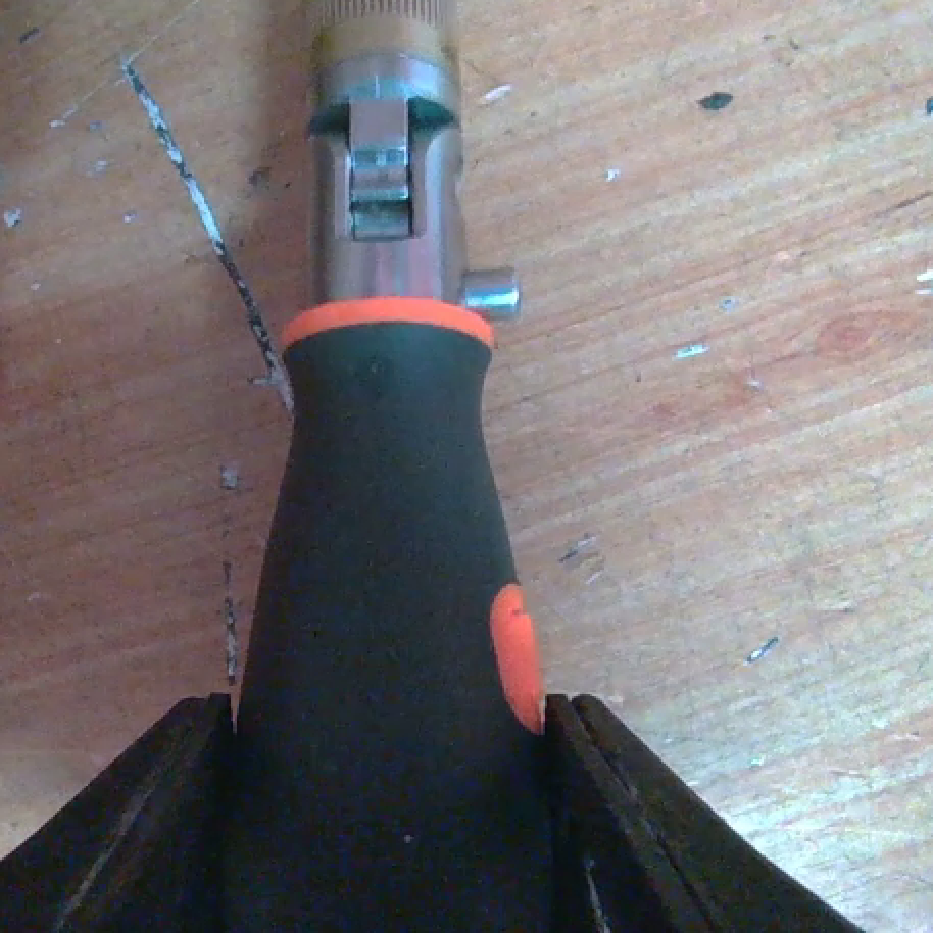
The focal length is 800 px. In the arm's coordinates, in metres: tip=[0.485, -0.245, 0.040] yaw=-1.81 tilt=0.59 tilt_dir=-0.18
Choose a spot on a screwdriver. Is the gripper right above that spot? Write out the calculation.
Screwdriver: at (378, 484)
Spot straight below the gripper: (387, 732)
Offset right in the picture ≈ 0.000 m
Offset up in the picture ≈ 0.029 m
Picture right, in the arm's axes = (cos(yaw), sin(yaw)) = (cos(-1.81), sin(-1.81)) = (-0.237, -0.972)
Picture up, in the arm's axes = (-sin(yaw), cos(yaw)) = (0.972, -0.237)
Move = offset right × picture right + offset up × picture up = 0.000 × (-0.237, -0.972) + 0.029 × (0.972, -0.237) = (0.028, -0.007) m
Goal = tip + move = (0.485, -0.245) + (0.028, -0.007) = (0.513, -0.252) m
Distance to move = √(0.028² + (-0.007)²) = 0.029 m
Lined up (within 0.02 m)? 0.029 ≥ 0.02, so no
